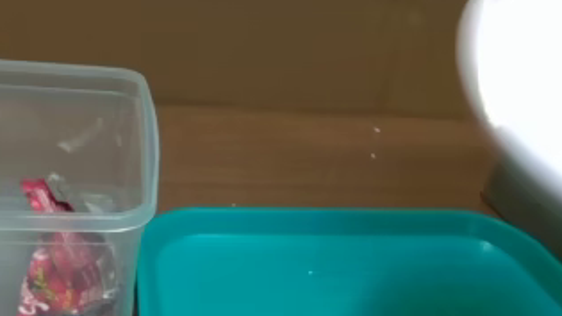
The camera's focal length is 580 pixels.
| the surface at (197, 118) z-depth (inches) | 23 |
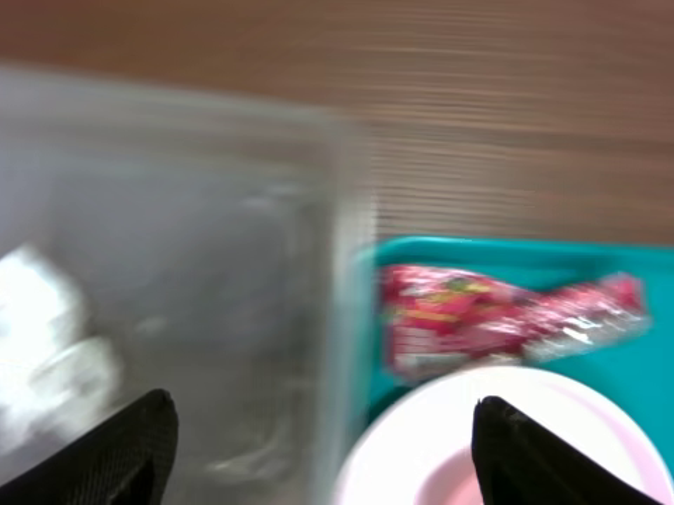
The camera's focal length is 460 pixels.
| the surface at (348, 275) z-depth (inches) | 10 |
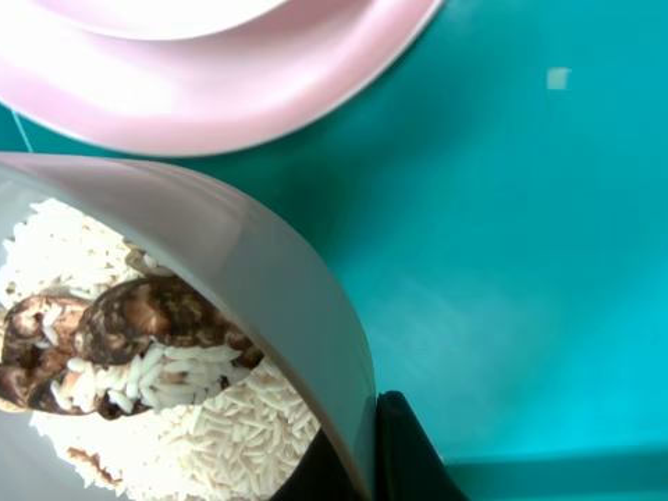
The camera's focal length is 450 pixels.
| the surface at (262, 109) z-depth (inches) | 5 |
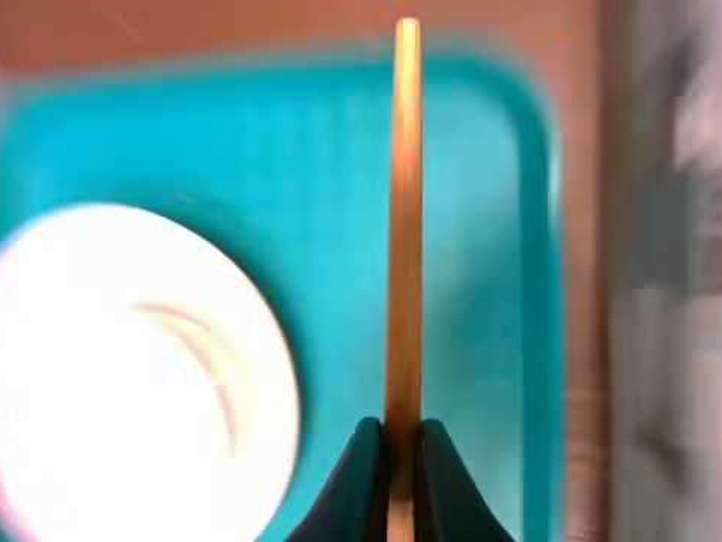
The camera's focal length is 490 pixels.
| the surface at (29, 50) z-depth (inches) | 11 |
